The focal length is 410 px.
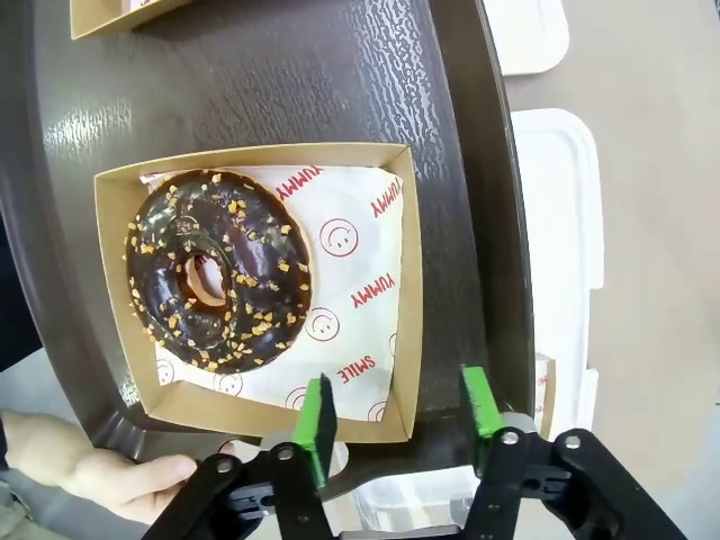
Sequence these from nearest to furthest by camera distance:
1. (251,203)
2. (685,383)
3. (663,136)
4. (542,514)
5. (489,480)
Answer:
(489,480), (251,203), (663,136), (685,383), (542,514)

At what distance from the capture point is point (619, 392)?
1.393ft

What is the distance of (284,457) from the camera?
0.100 metres

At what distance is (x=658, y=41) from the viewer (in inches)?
11.83

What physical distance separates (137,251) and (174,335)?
0.044 m

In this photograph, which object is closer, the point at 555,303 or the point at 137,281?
the point at 137,281

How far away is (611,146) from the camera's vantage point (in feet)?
1.139

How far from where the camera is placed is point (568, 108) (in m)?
0.343

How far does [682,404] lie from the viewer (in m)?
0.420

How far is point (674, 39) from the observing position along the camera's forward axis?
29.5 centimetres

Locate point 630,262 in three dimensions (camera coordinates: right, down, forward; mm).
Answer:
(299, -14, 379)

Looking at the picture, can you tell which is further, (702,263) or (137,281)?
(702,263)

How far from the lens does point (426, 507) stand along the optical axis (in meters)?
0.482

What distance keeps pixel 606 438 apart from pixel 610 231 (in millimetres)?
284

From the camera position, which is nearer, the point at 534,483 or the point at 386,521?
the point at 534,483

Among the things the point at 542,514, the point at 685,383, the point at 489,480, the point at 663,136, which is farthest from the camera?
the point at 542,514

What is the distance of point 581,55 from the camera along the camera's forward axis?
324 mm

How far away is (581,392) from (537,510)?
0.803ft

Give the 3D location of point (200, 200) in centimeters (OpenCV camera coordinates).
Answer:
(-6.4, -3.0, 15.6)

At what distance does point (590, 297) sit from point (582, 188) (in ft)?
0.413

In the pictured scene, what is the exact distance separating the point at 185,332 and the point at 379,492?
431mm

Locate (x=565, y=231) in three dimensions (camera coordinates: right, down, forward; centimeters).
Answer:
(20.8, -4.4, 37.2)

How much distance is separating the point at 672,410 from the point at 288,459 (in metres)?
0.576
